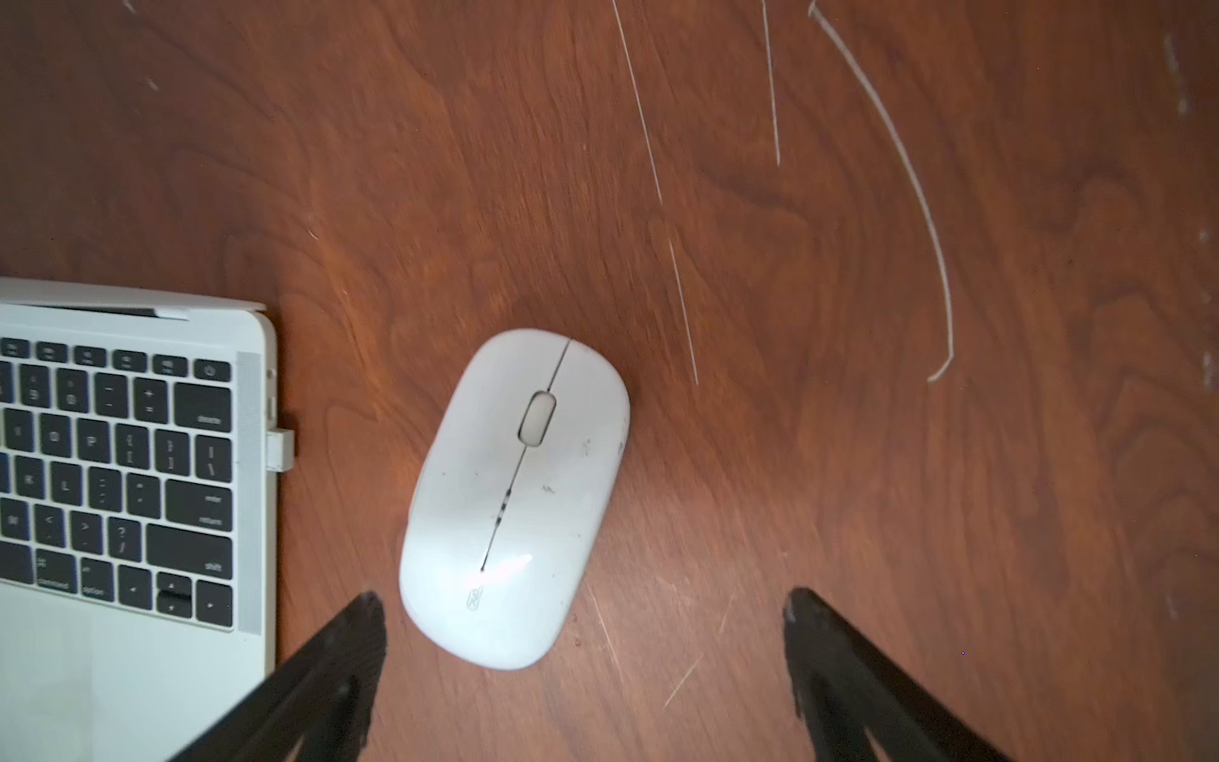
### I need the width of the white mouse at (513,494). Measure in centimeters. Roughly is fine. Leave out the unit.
6

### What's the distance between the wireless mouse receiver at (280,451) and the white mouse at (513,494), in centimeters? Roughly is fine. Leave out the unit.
11

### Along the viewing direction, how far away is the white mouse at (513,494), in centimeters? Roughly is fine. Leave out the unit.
13

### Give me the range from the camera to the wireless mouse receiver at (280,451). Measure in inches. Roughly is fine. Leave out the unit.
7

